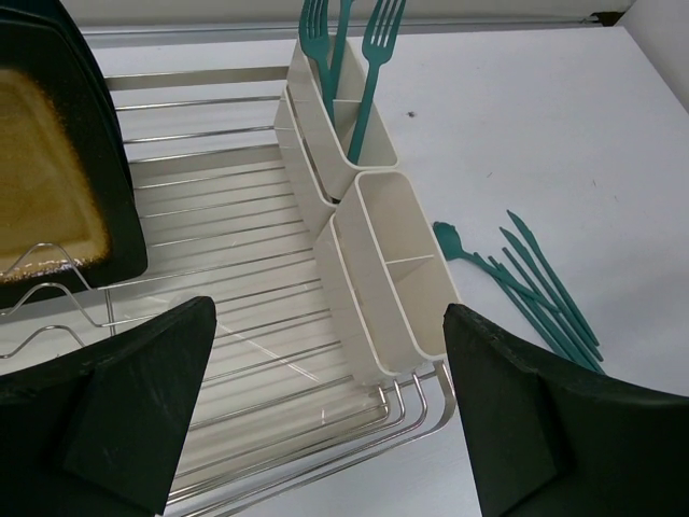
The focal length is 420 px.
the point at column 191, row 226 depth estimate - 40.5 centimetres
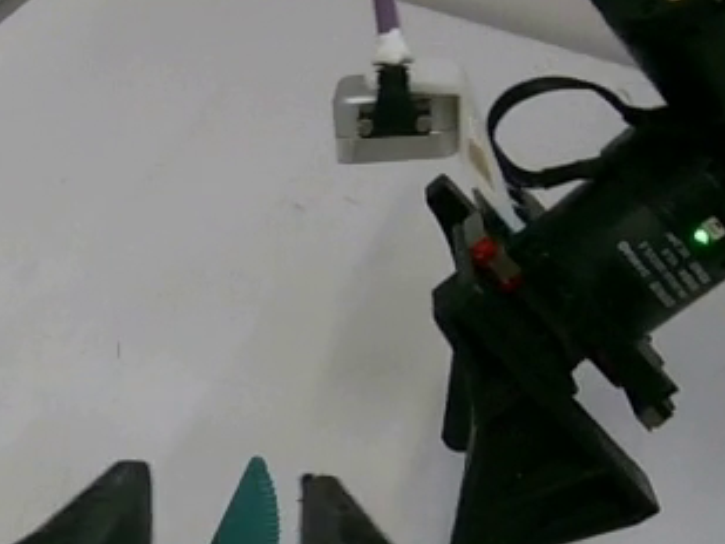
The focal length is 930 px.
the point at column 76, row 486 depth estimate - 44.4 centimetres
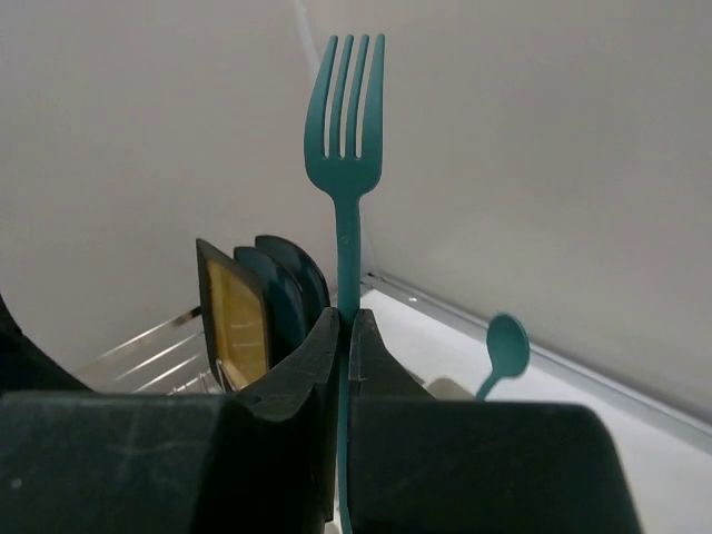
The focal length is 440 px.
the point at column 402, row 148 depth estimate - 64.2 centimetres
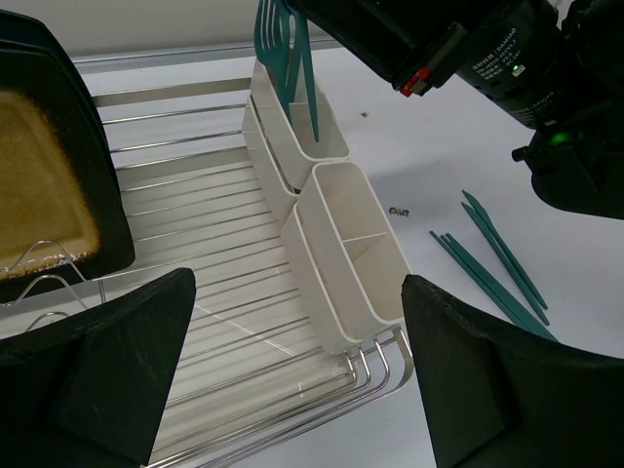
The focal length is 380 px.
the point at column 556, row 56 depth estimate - 23.7 centimetres
